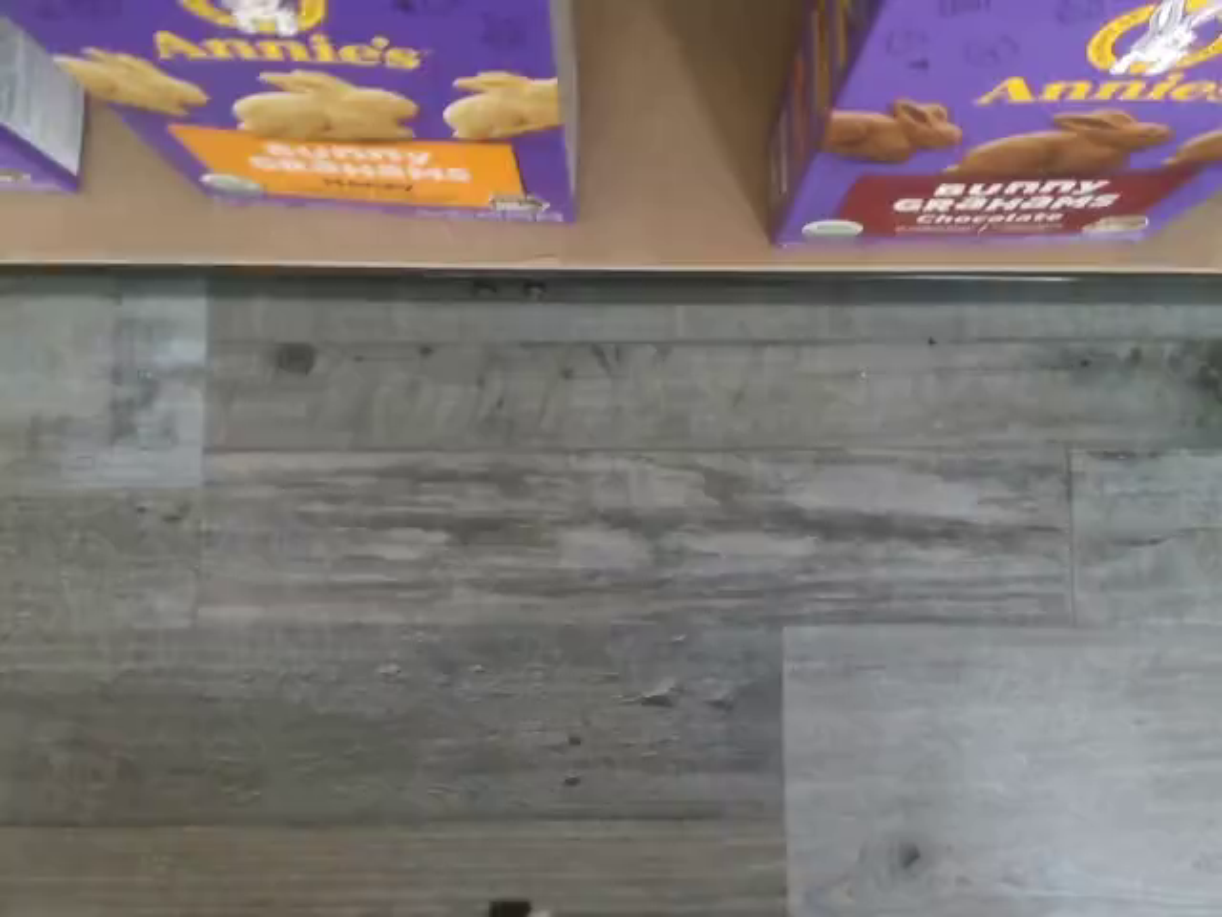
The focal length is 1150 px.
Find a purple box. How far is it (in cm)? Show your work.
Position in the image: (409, 106)
Edges: (121, 110), (571, 110)
Size in pixels = 571 - 121 = 450 px
Actual size ≈ 13.3 cm
Depth = focal length · actual size / size in pixels = 1150 · 13.3 / 450 = 34.0 cm
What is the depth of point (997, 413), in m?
0.497
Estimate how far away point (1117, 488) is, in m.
0.495
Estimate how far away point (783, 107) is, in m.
0.391
